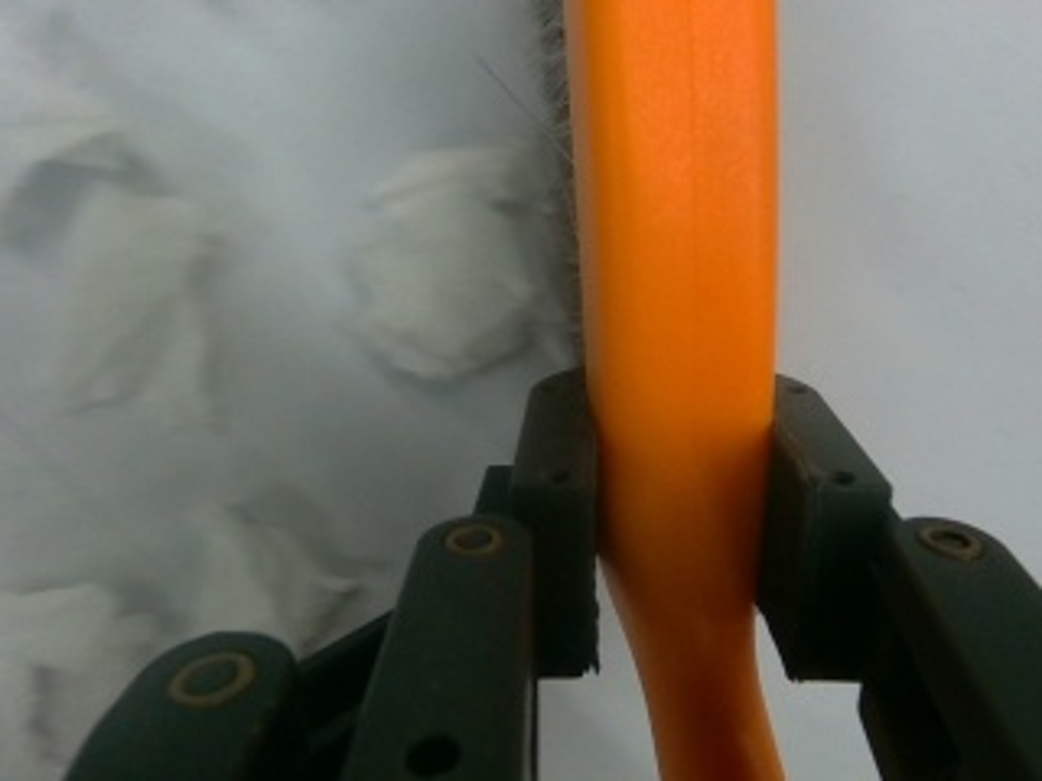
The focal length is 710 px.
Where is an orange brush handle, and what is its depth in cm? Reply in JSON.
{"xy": [669, 56], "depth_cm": 7.7}
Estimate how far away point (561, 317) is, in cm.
14.7
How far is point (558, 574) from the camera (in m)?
0.077
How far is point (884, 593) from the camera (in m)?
0.072
